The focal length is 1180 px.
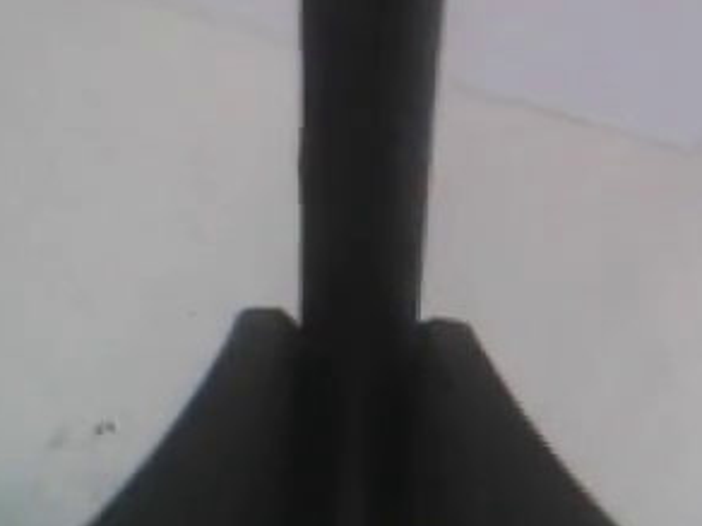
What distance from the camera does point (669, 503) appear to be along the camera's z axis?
0.245 m

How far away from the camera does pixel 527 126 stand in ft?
0.676

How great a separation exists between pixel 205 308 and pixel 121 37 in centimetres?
4.9

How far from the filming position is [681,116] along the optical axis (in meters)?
0.214

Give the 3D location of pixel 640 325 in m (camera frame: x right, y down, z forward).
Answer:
(0.055, 0.012, 0.228)

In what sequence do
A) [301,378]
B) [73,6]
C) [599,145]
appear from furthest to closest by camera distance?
[599,145]
[73,6]
[301,378]

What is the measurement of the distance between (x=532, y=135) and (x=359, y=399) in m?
0.110

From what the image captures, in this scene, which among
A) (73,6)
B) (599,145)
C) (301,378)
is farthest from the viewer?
(599,145)

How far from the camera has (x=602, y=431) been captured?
0.234 meters

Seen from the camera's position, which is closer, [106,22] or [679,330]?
[106,22]

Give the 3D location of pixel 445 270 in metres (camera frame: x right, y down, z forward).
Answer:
(0.017, 0.001, 0.212)

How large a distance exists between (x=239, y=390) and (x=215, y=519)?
1.9 centimetres

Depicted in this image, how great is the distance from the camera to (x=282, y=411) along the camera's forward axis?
4.00 inches

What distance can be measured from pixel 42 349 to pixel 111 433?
20 millimetres

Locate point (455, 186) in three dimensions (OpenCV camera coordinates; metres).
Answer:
(0.018, -0.013, 0.207)

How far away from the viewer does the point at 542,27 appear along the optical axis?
200 mm

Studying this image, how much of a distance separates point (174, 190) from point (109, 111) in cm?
1.7

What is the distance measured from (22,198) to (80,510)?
58 mm

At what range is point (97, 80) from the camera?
0.607 ft

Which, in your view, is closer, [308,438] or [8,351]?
[308,438]

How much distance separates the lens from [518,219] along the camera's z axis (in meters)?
0.212

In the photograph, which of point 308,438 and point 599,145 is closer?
point 308,438

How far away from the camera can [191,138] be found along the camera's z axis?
0.192m
